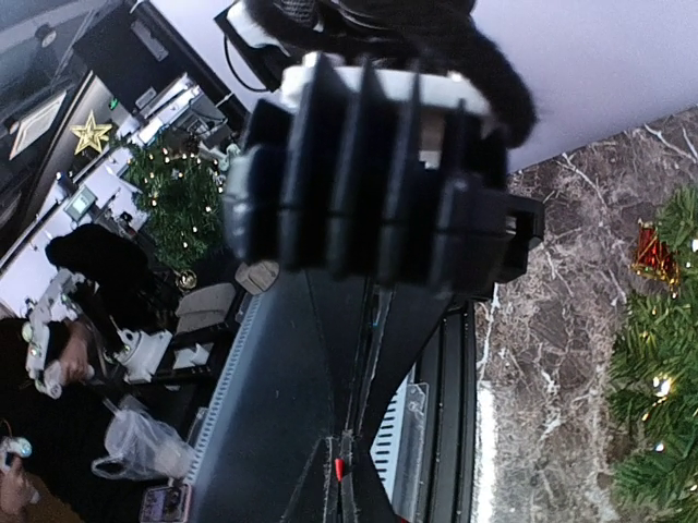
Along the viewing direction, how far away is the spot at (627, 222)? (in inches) 14.8 in, roughly.
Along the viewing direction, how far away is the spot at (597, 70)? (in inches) 17.9 in, roughly.
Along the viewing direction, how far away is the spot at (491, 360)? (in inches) 15.4 in, roughly.
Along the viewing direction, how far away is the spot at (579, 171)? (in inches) 19.0 in, roughly.
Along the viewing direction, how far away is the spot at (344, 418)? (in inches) 4.7 in, roughly.
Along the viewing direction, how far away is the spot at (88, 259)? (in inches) 80.3 in, roughly.
